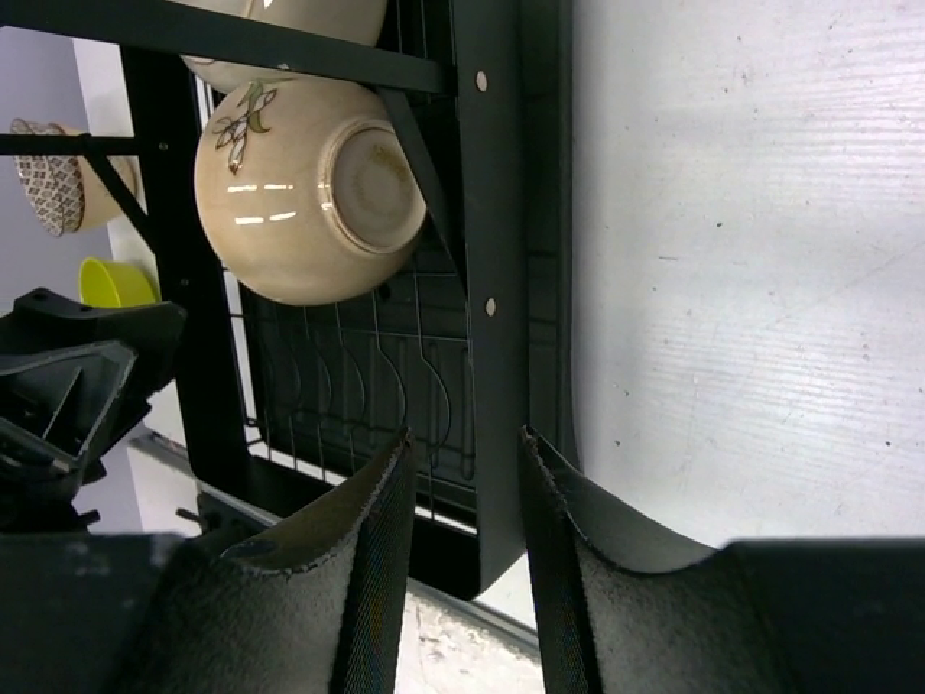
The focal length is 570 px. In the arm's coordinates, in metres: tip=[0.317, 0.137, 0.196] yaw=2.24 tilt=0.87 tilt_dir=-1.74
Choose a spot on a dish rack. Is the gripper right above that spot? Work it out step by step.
Dish rack: pixel (454, 353)
Going straight down, the gripper lands at: (697, 316)
Error right in the image ~ -0.141 m
Error up in the image ~ -0.038 m
Image right, in the arm's axes = (cos(yaw), sin(yaw)) = (cos(2.24), sin(2.24)) = (-0.620, 0.784)
Image up, in the arm's axes = (-sin(yaw), cos(yaw)) = (-0.784, -0.620)
Move = error right * image right + error up * image up = -0.141 * (-0.620, 0.784) + (-0.038) * (-0.784, -0.620) = (0.117, -0.087) m
Target = tip + move = (0.317, 0.137) + (0.117, -0.087) = (0.434, 0.050) m
Length of the move = sqrt(0.117**2 + (-0.087)**2) = 0.146 m
Lined up (within 0.02 m)? 0.146 >= 0.02, so no
